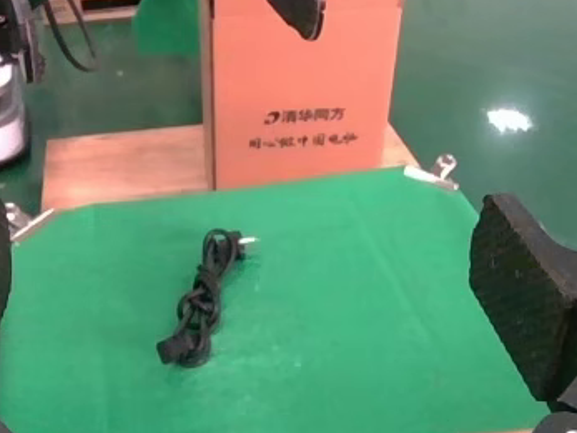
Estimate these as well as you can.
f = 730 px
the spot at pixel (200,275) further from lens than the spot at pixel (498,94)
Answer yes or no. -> no
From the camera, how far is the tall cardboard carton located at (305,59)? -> 1.55 meters
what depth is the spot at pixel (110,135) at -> 2.26 meters
